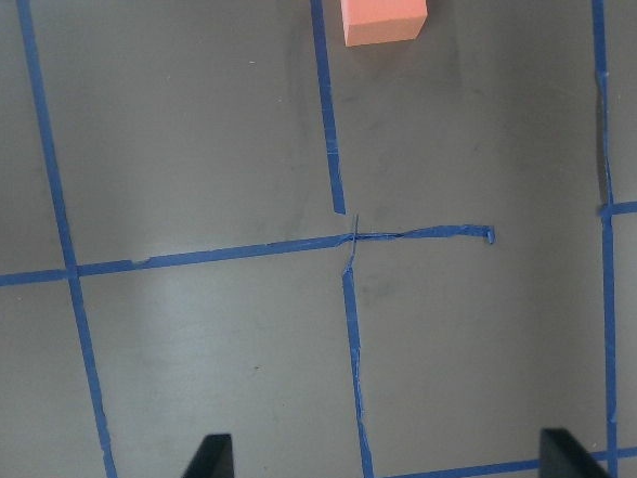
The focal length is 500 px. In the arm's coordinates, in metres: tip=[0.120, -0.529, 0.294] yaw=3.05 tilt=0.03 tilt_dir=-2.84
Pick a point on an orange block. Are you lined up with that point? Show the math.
Orange block: pixel (371, 21)
Spot straight below the gripper: (353, 296)
Gap right in the image ≈ 0.014 m
Gap up in the image ≈ 0.214 m
Image right, in the arm's axes = (cos(yaw), sin(yaw)) = (cos(3.05), sin(3.05)) = (-0.996, 0.091)
Image up, in the arm's axes = (-sin(yaw), cos(yaw)) = (-0.091, -0.996)
Move = gap right × image right + gap up × image up = 0.014 × (-0.996, 0.091) + 0.214 × (-0.091, -0.996) = (-0.033, -0.212) m
Target = tip + move = (0.120, -0.529) + (-0.033, -0.212) = (0.087, -0.741) m
Distance to move = √((-0.033)² + (-0.212)²) = 0.215 m
Lined up (within 0.02 m)? 0.215 ≥ 0.02, so no
